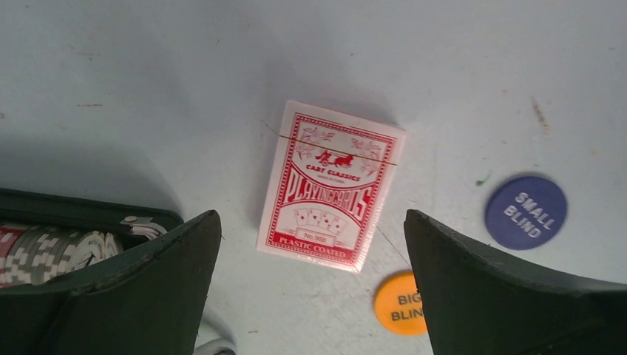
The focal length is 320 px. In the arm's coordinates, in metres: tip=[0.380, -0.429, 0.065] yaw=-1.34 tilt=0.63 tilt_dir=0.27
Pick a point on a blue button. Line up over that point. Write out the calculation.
Blue button: at (528, 206)
Where the gripper would land: (313, 196)
Offset right in the image ~ 0.130 m
Offset up in the image ~ -0.012 m
Image right, in the arm's axes = (cos(yaw), sin(yaw)) = (cos(-1.34), sin(-1.34)) = (0.229, -0.973)
Image up, in the arm's axes = (-sin(yaw), cos(yaw)) = (0.973, 0.229)
Move = offset right * image right + offset up * image up = 0.130 * (0.229, -0.973) + (-0.012) * (0.973, 0.229) = (0.018, -0.129) m
Goal = tip + move = (0.380, -0.429) + (0.018, -0.129) = (0.398, -0.558) m
Length of the move = sqrt(0.018**2 + (-0.129)**2) = 0.130 m
Lined up to begin with (within 0.02 m)? 0.130 >= 0.02, so no
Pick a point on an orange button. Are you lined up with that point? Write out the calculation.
Orange button: at (397, 299)
Where the gripper would land: (313, 196)
Offset right in the image ~ 0.054 m
Offset up in the image ~ -0.079 m
Image right, in the arm's axes = (cos(yaw), sin(yaw)) = (cos(-1.34), sin(-1.34)) = (0.229, -0.973)
Image up, in the arm's axes = (-sin(yaw), cos(yaw)) = (0.973, 0.229)
Move = offset right * image right + offset up * image up = 0.054 * (0.229, -0.973) + (-0.079) * (0.973, 0.229) = (-0.065, -0.071) m
Goal = tip + move = (0.380, -0.429) + (-0.065, -0.071) = (0.315, -0.500) m
Length of the move = sqrt((-0.065)**2 + (-0.071)**2) = 0.096 m
Lined up (within 0.02 m)? 0.096 >= 0.02, so no
